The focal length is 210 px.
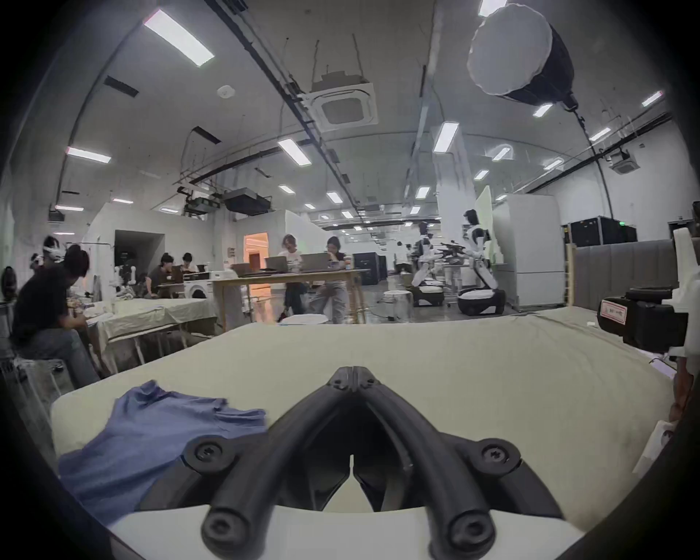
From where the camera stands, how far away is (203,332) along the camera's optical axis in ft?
5.517

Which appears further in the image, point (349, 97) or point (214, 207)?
point (214, 207)

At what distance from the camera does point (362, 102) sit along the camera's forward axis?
7.758 ft

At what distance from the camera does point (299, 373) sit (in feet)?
1.748

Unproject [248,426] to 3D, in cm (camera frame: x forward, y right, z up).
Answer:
(28.3, -18.4, -26.2)

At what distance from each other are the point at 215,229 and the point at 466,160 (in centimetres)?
892.8

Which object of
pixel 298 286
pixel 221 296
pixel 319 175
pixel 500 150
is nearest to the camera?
pixel 221 296

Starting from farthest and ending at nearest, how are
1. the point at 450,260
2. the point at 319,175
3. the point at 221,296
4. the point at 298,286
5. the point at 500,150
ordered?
the point at 319,175, the point at 500,150, the point at 450,260, the point at 298,286, the point at 221,296

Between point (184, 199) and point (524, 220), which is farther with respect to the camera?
point (184, 199)

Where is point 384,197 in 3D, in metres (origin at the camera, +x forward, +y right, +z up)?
(8.902, 1.553, 3.815)

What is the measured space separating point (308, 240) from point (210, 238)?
4025 millimetres

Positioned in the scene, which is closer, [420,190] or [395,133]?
[395,133]

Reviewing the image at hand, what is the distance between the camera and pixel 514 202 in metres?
2.324

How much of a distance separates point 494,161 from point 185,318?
956.4cm

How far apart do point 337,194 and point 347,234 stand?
2241mm

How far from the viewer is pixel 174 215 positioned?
202.85 inches

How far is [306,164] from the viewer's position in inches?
176.36

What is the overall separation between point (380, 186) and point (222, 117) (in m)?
6.974

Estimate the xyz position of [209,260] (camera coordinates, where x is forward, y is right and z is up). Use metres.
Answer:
(6.571, -5.239, 0.738)

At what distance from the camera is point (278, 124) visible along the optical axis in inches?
176.45

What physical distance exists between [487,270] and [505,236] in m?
0.788

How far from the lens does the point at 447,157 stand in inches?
201.88

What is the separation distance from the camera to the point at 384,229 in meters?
8.753
